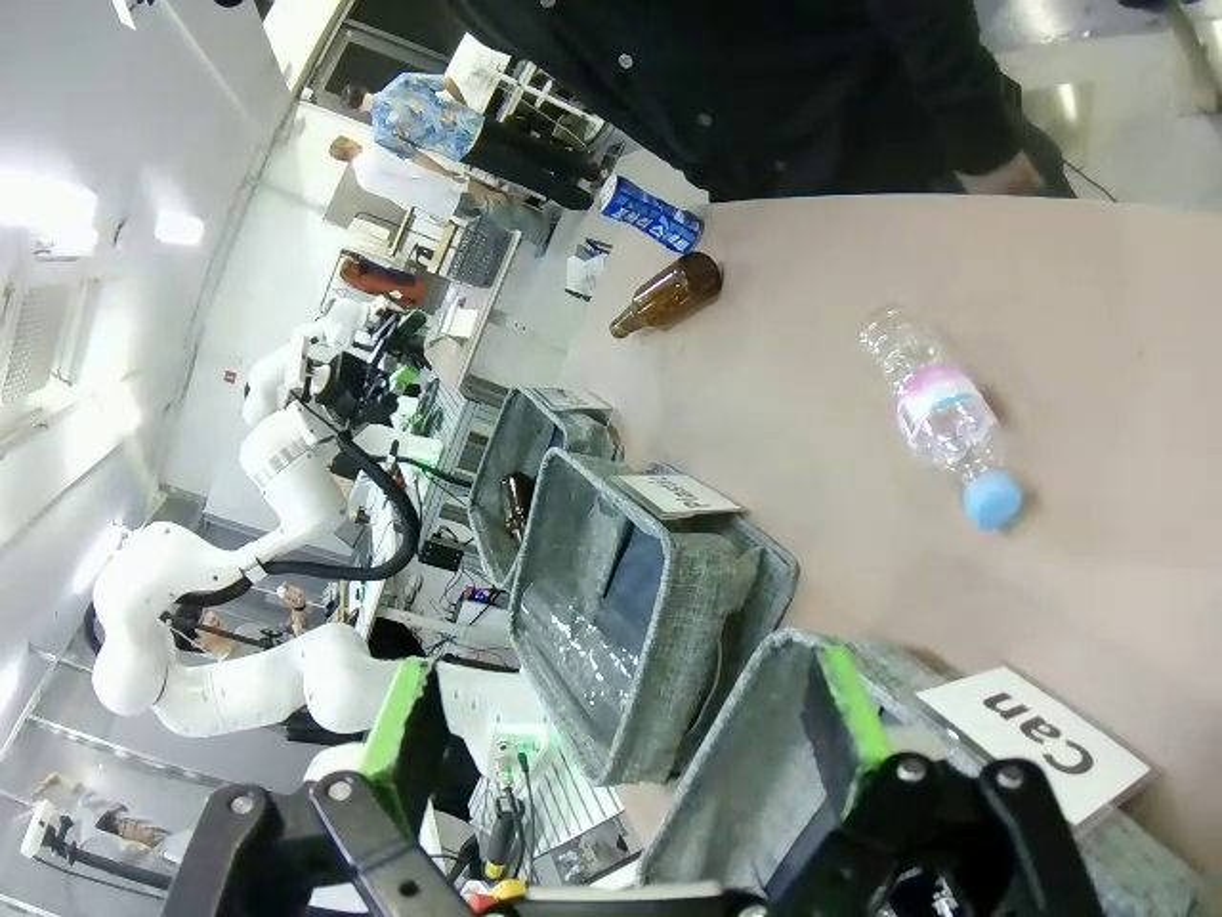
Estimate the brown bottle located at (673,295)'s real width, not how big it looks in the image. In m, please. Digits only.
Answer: 0.058
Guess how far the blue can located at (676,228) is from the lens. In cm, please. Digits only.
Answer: 80.2
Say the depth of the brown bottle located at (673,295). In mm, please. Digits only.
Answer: 748
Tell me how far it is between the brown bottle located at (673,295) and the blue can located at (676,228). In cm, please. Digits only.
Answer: 11.4
